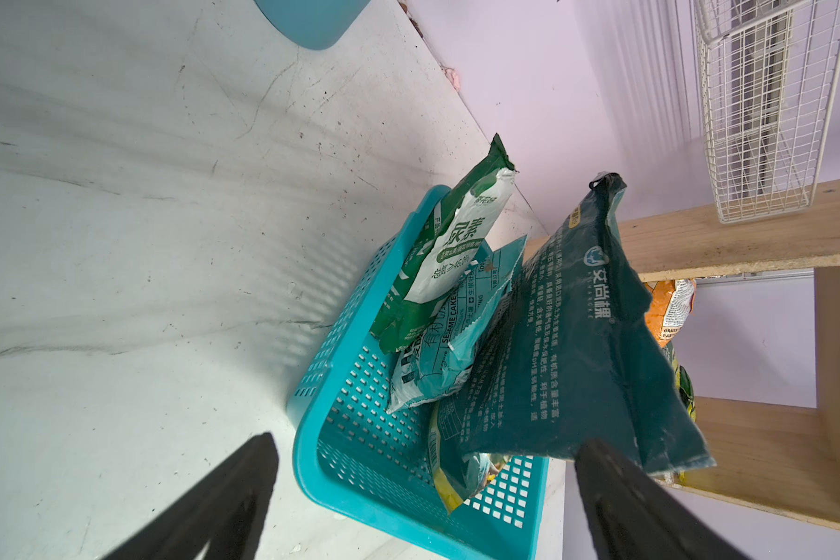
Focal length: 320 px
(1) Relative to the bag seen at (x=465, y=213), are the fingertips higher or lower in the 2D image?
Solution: Lower.
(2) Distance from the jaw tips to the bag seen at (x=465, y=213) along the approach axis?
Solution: Around 0.15m.
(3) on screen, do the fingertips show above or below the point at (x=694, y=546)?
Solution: Above.
